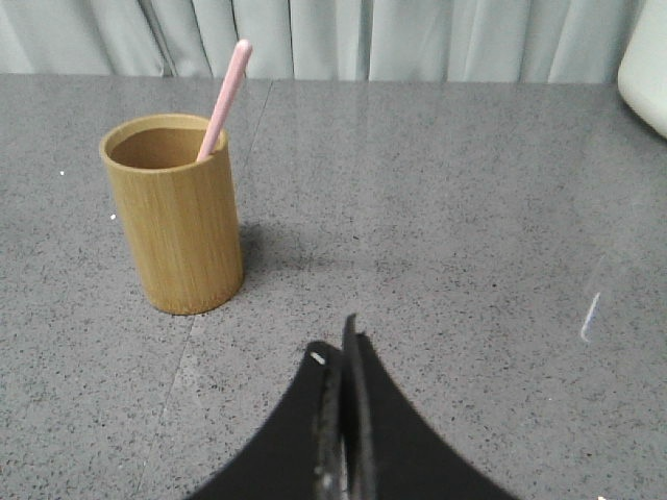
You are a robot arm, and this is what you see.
If someone blew on the cup from the side facing the middle of the photo, which way would it drift in the image, right or left?
Answer:
left
Should an alarm that triggers when the cup is left of the gripper in the camera view stay silent?
Answer:
no
